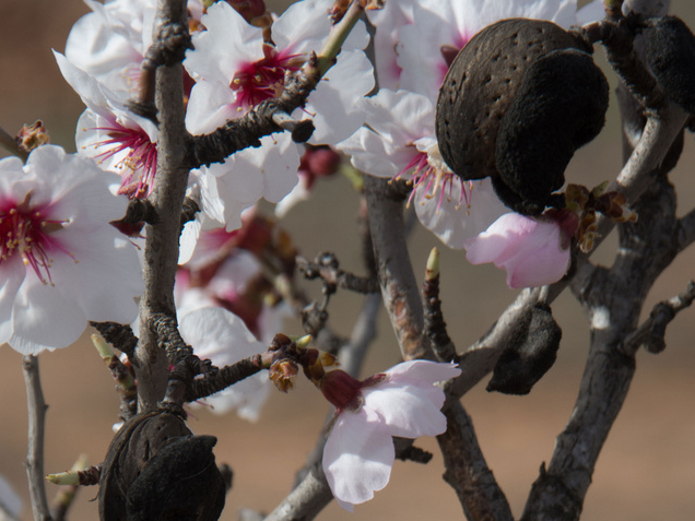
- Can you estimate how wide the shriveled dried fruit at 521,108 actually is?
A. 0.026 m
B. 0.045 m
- A. 0.026 m
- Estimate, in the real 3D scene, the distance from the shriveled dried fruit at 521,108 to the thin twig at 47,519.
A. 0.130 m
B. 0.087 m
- A. 0.130 m
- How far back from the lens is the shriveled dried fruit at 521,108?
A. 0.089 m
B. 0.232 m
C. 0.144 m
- B. 0.232 m
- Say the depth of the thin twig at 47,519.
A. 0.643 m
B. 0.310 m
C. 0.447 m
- B. 0.310 m
